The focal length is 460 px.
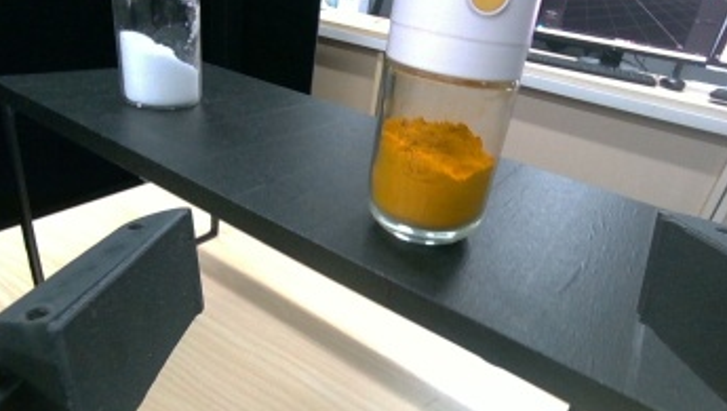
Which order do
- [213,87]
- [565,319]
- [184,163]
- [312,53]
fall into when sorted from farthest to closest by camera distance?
[312,53]
[213,87]
[184,163]
[565,319]

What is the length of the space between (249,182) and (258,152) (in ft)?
0.152

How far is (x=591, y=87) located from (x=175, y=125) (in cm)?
138.4

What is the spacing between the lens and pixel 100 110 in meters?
0.313

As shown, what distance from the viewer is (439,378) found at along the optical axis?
0.437 m

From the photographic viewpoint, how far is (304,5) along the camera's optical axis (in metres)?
1.626

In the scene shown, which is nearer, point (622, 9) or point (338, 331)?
point (338, 331)

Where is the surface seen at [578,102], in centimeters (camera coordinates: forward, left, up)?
(140.7, -67.4, 32.4)

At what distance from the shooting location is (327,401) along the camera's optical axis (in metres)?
0.397

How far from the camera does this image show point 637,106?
129.8 centimetres

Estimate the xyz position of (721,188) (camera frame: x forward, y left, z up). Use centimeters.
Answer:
(127.0, -102.1, 4.8)

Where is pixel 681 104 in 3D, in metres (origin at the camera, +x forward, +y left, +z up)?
(1.260, -0.903, 0.287)

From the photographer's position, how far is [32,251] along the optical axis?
426 mm

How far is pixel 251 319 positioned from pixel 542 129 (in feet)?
4.255

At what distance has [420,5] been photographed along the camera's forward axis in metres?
0.174

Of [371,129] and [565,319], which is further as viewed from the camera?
[371,129]

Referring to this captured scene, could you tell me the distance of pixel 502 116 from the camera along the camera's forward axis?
0.632 feet

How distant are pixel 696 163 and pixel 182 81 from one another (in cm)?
144.4

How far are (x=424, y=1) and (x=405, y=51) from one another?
2.0cm

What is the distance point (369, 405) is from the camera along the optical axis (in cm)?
39.8

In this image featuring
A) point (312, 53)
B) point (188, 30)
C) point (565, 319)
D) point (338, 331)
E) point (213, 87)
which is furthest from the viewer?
point (312, 53)

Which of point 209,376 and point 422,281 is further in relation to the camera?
point 209,376
